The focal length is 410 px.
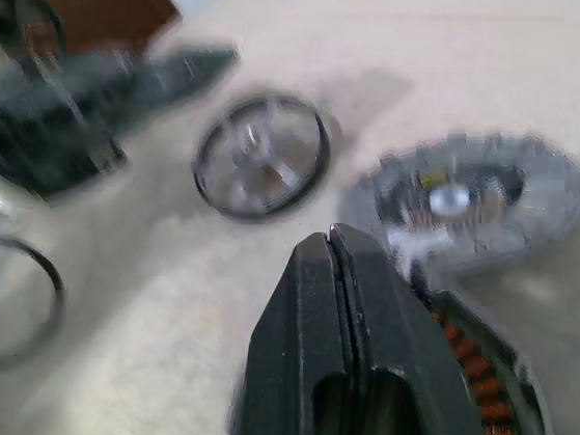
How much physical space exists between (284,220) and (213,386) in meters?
0.090

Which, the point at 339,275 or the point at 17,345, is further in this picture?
the point at 17,345

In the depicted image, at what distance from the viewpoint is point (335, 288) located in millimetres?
70

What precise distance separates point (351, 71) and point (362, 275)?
0.251m

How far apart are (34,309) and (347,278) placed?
295 millimetres

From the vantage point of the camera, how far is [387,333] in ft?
0.201

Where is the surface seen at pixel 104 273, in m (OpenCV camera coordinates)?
(-0.127, 0.038, 0.280)

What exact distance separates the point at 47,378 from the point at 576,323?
0.883ft

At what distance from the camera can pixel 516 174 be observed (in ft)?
0.514

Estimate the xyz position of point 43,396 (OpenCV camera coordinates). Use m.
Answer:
(-0.141, 0.102, 0.234)

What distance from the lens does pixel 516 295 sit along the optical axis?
140mm

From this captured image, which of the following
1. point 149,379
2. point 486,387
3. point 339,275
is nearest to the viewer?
point 339,275

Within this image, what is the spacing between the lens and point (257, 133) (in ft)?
0.797

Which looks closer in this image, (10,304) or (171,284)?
(171,284)

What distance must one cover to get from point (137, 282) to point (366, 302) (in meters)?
0.218

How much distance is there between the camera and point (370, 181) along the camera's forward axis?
18.9 cm

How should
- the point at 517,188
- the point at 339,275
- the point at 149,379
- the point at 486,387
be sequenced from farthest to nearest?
the point at 149,379, the point at 517,188, the point at 486,387, the point at 339,275

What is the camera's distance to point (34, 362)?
259mm

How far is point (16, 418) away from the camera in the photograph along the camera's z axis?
0.232m

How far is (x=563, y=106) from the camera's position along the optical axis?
0.176 meters

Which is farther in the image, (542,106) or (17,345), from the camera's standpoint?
(17,345)

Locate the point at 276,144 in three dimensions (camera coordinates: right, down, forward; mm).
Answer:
(-8, -42, 236)

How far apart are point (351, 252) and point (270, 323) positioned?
20 mm
